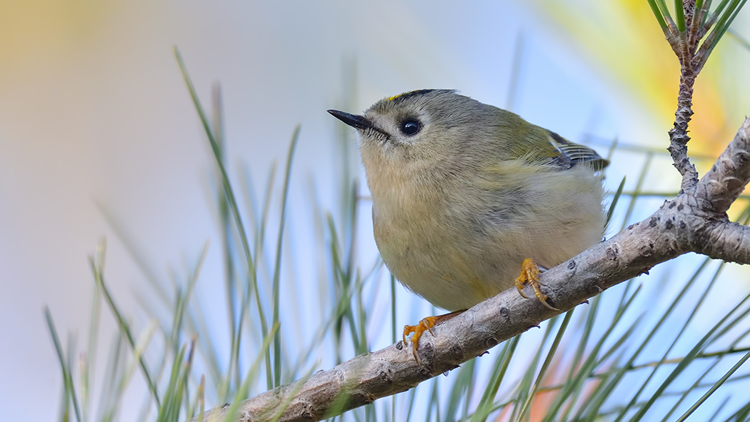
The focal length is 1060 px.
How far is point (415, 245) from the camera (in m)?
0.228
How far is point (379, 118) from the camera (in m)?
0.263
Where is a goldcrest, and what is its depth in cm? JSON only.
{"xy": [473, 195], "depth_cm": 22.6}
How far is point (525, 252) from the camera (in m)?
0.220
